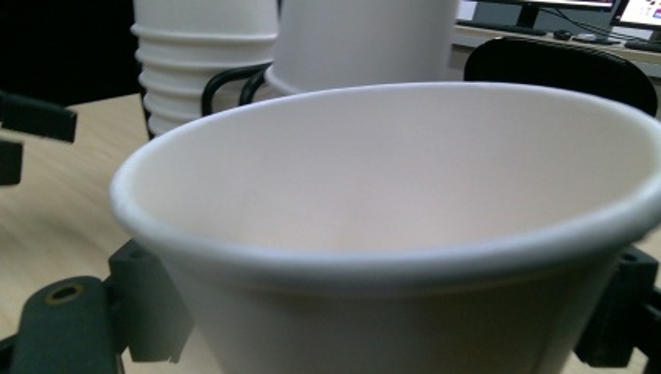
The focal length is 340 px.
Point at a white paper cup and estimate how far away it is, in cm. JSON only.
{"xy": [368, 42], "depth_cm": 12.3}
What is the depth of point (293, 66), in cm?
13.8
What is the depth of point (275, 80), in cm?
14.8
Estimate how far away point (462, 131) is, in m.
0.093
